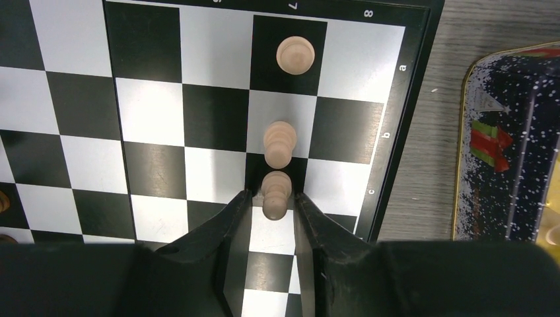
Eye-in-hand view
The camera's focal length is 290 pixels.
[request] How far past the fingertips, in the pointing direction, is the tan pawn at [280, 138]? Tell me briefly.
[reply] Something like 7 mm.
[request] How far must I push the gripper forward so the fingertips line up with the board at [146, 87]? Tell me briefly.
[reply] Approx. 31 mm.
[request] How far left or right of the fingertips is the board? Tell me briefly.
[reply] Estimate: 58 mm left.
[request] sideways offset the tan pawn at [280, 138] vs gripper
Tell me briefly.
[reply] Something like 5 mm right.
